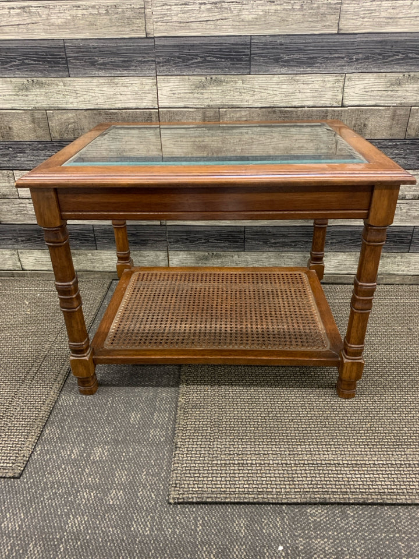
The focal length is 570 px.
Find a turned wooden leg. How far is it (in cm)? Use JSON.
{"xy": [359, 310], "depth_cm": 108.9}
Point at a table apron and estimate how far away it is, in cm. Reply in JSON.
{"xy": [217, 201], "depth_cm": 101.3}
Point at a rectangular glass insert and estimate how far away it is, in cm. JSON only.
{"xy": [217, 146], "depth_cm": 113.2}
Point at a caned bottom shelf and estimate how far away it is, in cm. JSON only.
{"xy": [217, 318], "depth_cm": 128.9}
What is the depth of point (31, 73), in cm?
138.6
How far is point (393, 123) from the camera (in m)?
1.394
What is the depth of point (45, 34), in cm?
134.7
